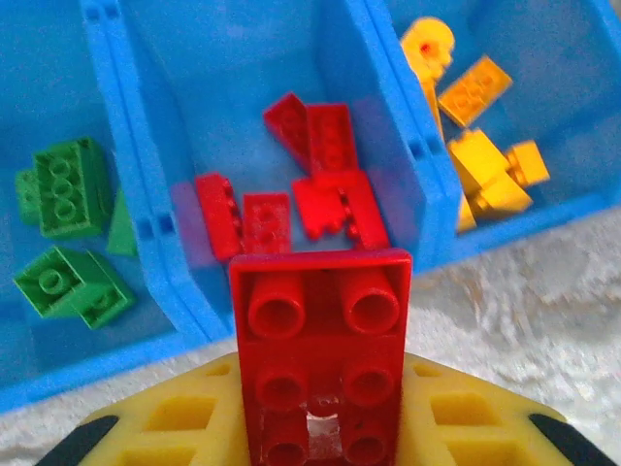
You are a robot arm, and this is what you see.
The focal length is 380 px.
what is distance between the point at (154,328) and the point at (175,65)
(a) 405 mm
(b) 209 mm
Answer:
b
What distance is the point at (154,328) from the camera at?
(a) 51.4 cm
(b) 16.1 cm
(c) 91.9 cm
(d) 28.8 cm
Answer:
d
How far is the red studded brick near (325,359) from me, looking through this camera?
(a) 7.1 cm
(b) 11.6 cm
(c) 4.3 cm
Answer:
a
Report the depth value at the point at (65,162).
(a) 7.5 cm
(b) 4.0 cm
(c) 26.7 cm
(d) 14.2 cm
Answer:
c
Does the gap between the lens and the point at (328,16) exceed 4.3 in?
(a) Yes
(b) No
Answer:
a
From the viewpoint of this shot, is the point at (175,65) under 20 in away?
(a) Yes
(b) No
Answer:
a
